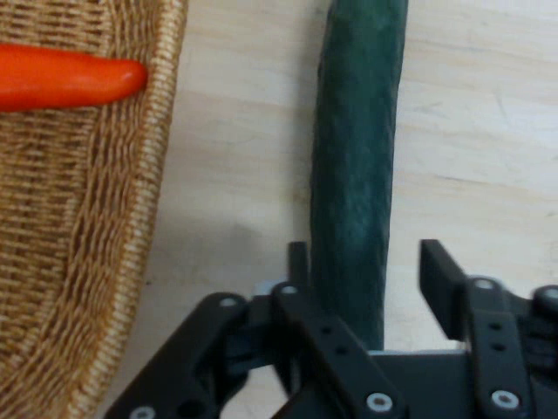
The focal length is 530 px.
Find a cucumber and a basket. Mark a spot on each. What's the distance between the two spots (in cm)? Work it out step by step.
Cucumber: pixel (359, 73), depth ≈ 23.4 cm
Basket: pixel (82, 169), depth ≈ 25.2 cm
Gap in the image plane ≈ 13.5 cm
Depth gap = 25.2 - 23.4 = 1.8 cm
Distance = sqrt(gap in the image plane^2 + depth gap^2) = sqrt(13.5^2 + 1.8^2) = 13.6 cm
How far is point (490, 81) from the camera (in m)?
0.285
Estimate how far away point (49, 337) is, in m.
0.239
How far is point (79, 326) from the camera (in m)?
0.236
